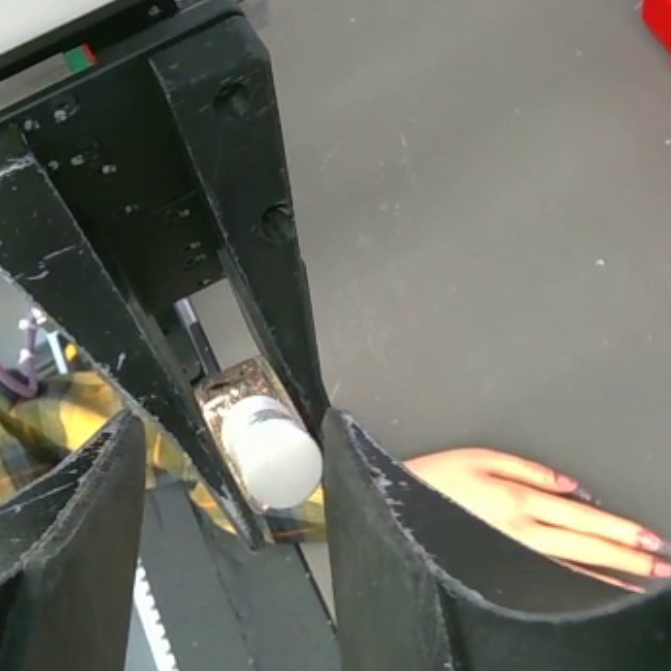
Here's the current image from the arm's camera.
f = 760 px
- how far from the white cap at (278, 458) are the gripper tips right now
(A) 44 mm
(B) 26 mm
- B
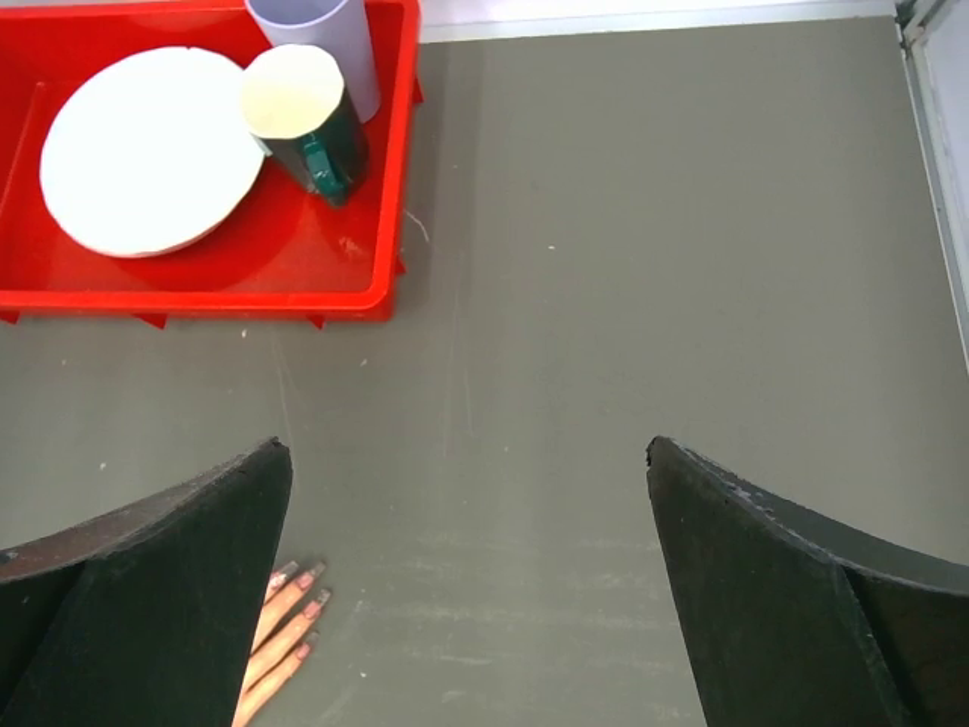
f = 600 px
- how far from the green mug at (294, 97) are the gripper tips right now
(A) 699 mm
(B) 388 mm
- B
